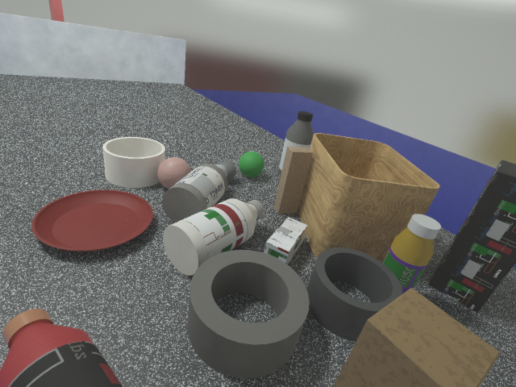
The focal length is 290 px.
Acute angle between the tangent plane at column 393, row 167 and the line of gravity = 0 deg
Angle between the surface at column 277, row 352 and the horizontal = 90 deg
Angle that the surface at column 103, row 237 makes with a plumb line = 90 deg
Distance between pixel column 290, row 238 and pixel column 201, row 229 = 126 mm
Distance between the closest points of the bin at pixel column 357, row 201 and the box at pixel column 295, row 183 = 5 mm
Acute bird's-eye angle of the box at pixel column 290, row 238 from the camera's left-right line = 62 deg
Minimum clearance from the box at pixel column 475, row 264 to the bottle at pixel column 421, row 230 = 53 mm
